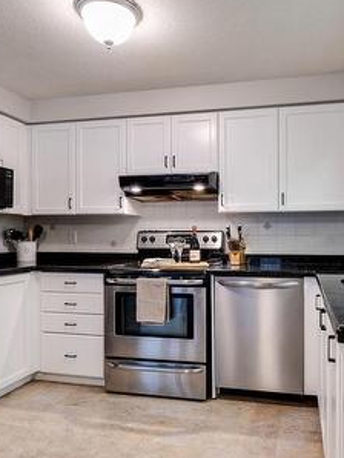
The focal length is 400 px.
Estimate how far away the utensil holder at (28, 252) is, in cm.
351.4
